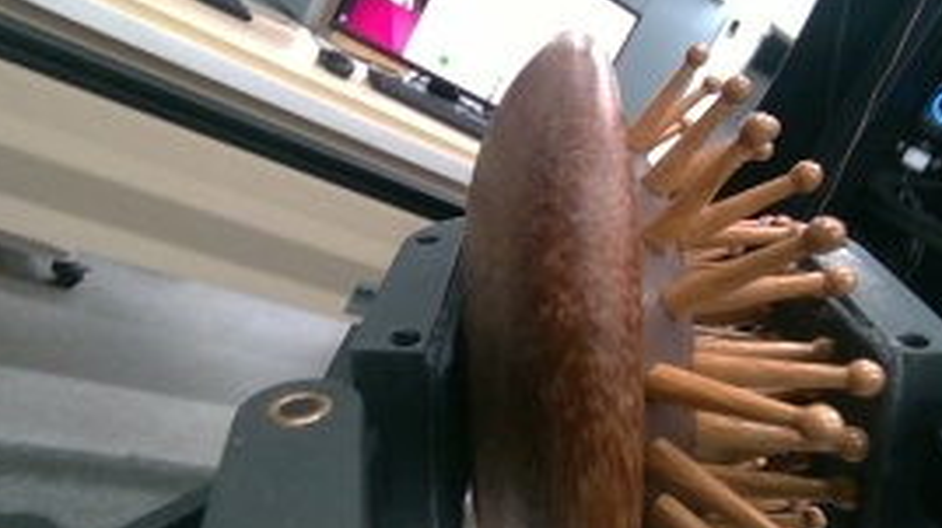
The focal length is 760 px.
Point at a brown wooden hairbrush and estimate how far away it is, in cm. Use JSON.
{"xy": [674, 410], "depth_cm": 8.3}
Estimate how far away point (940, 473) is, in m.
0.077
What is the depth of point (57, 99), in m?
1.109
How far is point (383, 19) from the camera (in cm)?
159.9
